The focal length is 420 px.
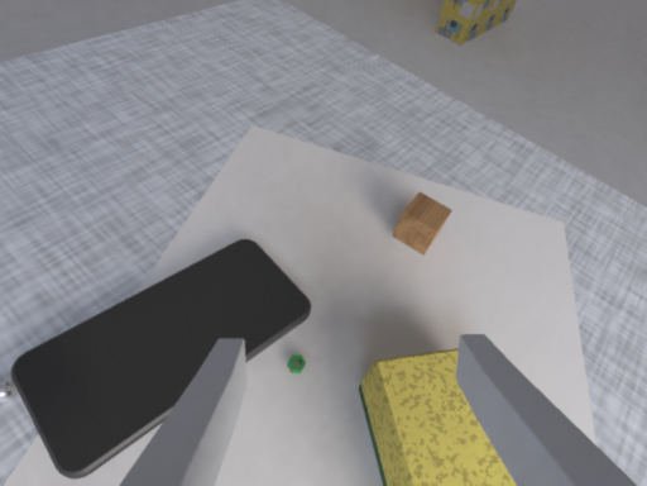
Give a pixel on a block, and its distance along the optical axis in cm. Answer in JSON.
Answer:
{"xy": [421, 223], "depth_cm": 30.6}

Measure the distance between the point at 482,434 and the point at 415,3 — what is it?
272.2 cm

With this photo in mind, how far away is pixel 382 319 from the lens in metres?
0.282

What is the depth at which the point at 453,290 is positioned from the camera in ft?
1.009

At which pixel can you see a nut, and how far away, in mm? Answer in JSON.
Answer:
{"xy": [298, 360], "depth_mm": 252}

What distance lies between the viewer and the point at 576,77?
2.169 meters

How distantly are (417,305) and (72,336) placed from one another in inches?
8.41

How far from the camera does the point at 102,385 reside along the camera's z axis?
22.0 cm

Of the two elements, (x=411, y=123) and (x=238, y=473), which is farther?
(x=411, y=123)

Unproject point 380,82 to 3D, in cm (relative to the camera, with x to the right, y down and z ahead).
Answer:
(6.5, -18.1, 47.7)

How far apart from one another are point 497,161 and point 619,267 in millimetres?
143

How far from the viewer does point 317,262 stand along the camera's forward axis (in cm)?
30.3

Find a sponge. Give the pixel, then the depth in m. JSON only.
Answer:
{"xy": [426, 424], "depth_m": 0.205}

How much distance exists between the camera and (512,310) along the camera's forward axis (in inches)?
12.00

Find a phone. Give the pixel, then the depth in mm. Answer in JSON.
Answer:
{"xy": [151, 353], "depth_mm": 234}

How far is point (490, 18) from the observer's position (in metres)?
2.273

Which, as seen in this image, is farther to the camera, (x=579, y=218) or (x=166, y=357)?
(x=579, y=218)

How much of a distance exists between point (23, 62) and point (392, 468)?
45.9cm

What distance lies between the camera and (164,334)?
242mm

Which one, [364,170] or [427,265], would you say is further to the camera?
[364,170]

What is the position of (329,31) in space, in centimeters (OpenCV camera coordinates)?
(0.7, -27.0, 53.7)
